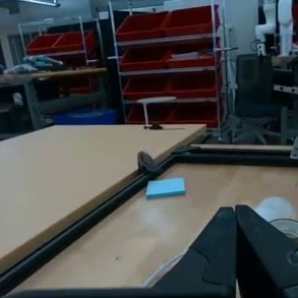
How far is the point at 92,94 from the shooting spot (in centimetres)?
377.7

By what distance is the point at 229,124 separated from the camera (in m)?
3.462

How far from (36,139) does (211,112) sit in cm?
231.3

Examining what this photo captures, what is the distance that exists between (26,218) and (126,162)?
0.303 metres

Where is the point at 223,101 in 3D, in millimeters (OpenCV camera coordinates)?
(764, -490, 3325)

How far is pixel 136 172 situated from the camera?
2.554 ft

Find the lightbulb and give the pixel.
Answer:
[273, 209]

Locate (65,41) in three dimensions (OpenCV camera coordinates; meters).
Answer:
(-1.021, -1.353, 4.438)

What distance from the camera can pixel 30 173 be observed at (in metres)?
0.848

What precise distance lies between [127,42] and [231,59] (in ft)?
3.552

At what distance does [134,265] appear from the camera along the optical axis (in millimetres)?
419

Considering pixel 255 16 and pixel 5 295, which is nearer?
pixel 5 295

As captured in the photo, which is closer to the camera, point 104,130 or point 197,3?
point 104,130

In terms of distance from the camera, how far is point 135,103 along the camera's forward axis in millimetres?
3527

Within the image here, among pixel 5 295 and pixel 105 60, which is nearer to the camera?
pixel 5 295

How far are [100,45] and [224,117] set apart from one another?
1752 millimetres

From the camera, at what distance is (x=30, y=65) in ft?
11.707

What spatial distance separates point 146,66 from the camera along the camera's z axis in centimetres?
340.2
